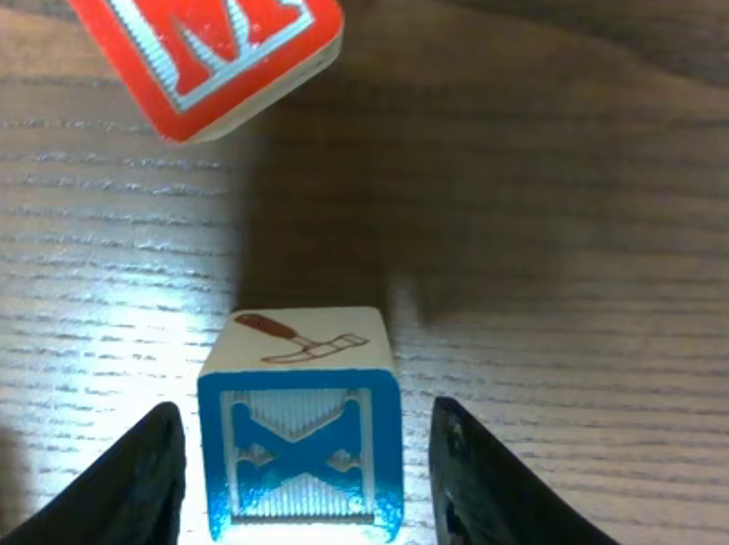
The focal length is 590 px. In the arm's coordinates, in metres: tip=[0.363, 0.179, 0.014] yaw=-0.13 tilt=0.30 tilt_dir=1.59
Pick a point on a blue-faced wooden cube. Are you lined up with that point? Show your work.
Blue-faced wooden cube: pixel (295, 384)
Going straight down, the gripper lands at: (295, 451)
Gap right in the picture ≈ 0.000 m
Gap up in the picture ≈ 0.015 m
Picture right, in the arm's axes = (cos(yaw), sin(yaw)) = (cos(-0.13), sin(-0.13)) = (0.992, -0.130)
Picture up, in the arm's axes = (-sin(yaw), cos(yaw)) = (0.130, 0.992)
Move = gap right × picture right + gap up × picture up = 0.000 × (0.992, -0.130) + 0.015 × (0.130, 0.992) = (0.002, 0.015) m
Goal = tip + move = (0.363, 0.179) + (0.002, 0.015) = (0.365, 0.194) m
Length of the move = √(0.002² + 0.015²) = 0.015 m
Lined up (within 0.02 m)? 0.015 < 0.02, so yes
